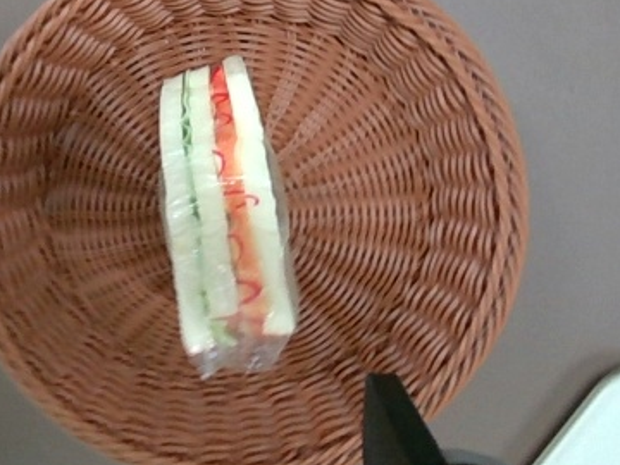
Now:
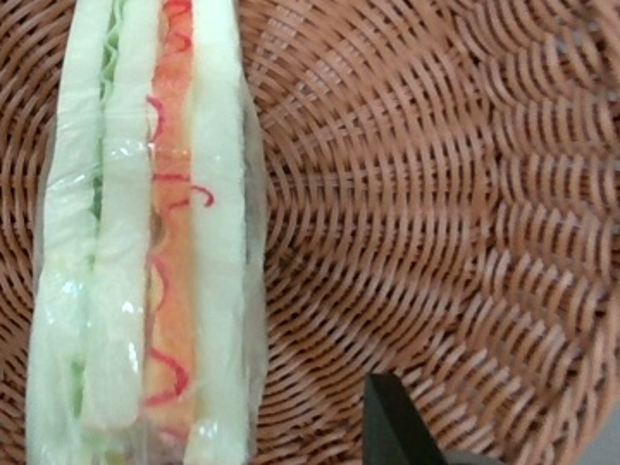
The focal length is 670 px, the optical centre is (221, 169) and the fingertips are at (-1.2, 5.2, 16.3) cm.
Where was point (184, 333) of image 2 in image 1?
[254, 267]
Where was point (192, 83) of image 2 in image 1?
[237, 140]
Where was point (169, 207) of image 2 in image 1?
[235, 208]
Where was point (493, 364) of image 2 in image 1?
[441, 292]
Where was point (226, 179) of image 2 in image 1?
[263, 189]
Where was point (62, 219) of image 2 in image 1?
[180, 220]
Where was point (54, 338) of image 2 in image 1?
[187, 278]
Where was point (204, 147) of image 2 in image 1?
[249, 173]
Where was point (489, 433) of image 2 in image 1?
[445, 335]
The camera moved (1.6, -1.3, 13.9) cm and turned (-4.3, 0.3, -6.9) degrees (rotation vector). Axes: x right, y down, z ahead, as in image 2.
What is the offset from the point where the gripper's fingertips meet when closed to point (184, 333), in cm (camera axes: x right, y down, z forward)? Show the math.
In image 1: (254, 267)
Lens distortion: small
Without the rotation = (254, 267) rotated by (4.3, -0.3, 6.9) degrees = (241, 219)
Shift in y = 219 - 333 = -114 px
Pixels from centre = 219 - 169 = 50 px
Depth = (focal length × move down - pixels from centre × move ahead) / shift = (670 × (-1.3) - 50 × 13.9) / (-114) = (-871 - 695) / (-114) = -1566 / (-114) = 13.7 cm
Right of the camera = (x - centre x) × depth / focal length = (184 - 221) × 13.7 / 670 = -0.8 cm
Down from the camera = (y - centre y) × depth / focal length = (333 - 169) × 13.7 / 670 = 3.4 cm
Offset = (right, down, depth) - fingertips = (-0.8, 3.4, 13.7) - (-1.2, 5.2, 16.3) = (0.4, -1.8, -2.6) cm
If I closed now, would that point be between the fingertips? no
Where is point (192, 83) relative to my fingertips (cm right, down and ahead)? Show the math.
In image 1: (237, 140)
Lens distortion: small
Without the rotation = (237, 140) rotated by (4.3, -0.3, 6.9) degrees = (240, 91)
Shift in x = 240 - 192 = 48 px
Pixels from centre = 240 - 221 = 19 px
Depth = (focal length × move right - pixels from centre × move ahead) / shift = (670 × 1.6 - 19 × 13.9) / 48 = (1072 - 264.1) / 48 = 807.9 / 48 = 16.8 cm
Right of the camera = (x - centre x) × depth / focal length = (192 - 221) × 16.8 / 670 = -0.7 cm
Down from the camera = (y - centre y) × depth / focal length = (83 - 169) × 16.8 / 670 = -2.2 cm
Offset = (right, down, depth) - fingertips = (-0.7, -2.2, 16.8) - (-1.2, 5.2, 16.3) = (0.5, -7.4, 0.5) cm
If I closed now, would that point be between the fingertips? no
